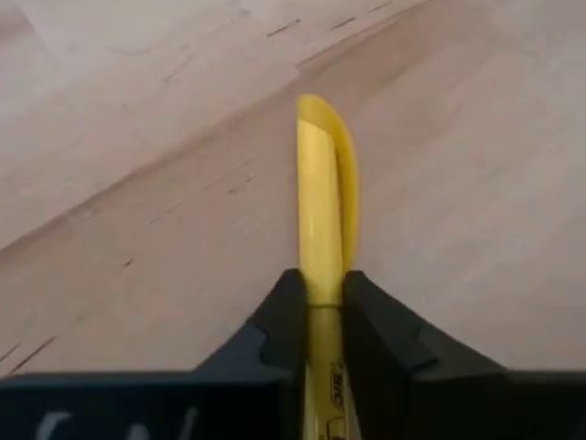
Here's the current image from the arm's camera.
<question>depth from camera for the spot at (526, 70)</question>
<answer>10.7 centimetres</answer>
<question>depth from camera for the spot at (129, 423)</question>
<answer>3.6 centimetres</answer>
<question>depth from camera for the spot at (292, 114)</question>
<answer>10.4 centimetres</answer>
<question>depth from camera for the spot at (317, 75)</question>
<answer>10.7 centimetres</answer>
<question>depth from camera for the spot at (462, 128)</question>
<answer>10.2 centimetres</answer>
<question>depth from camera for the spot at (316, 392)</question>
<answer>8.5 centimetres</answer>
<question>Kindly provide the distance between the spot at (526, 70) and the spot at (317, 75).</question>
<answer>5.5 centimetres</answer>
